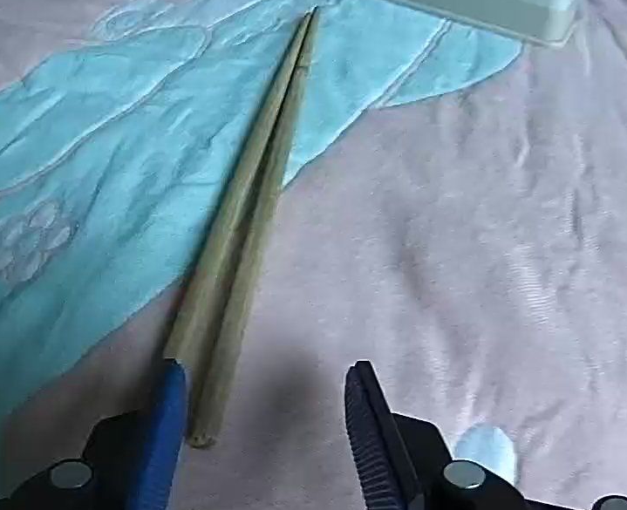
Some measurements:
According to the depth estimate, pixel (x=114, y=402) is 14.0 centimetres from the camera.
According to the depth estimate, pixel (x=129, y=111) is 22.7 centimetres from the camera.
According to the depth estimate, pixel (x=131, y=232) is 17.9 centimetres from the camera.
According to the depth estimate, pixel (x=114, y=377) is 14.5 centimetres from the camera.
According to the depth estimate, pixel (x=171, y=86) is 23.8 centimetres from the camera.
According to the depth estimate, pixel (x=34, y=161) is 20.8 centimetres from the camera.
